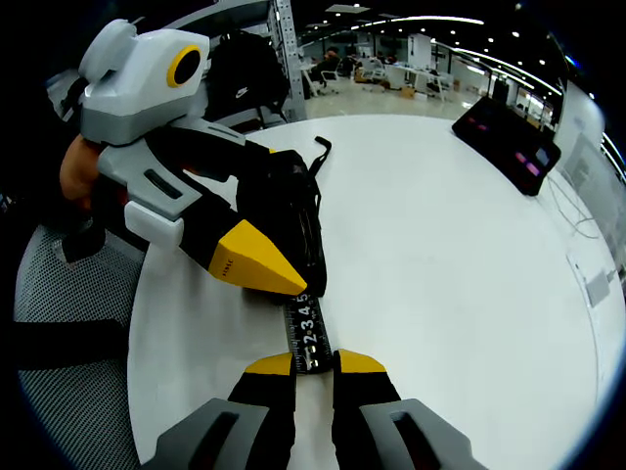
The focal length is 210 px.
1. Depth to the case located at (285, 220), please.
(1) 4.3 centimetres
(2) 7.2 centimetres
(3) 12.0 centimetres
3
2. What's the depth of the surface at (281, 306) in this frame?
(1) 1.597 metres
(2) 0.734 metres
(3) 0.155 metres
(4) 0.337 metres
3
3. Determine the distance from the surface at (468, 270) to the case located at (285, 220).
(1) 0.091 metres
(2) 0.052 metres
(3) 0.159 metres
3
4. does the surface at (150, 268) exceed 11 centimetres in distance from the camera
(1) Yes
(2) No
1
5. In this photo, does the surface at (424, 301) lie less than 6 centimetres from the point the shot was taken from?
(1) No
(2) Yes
1
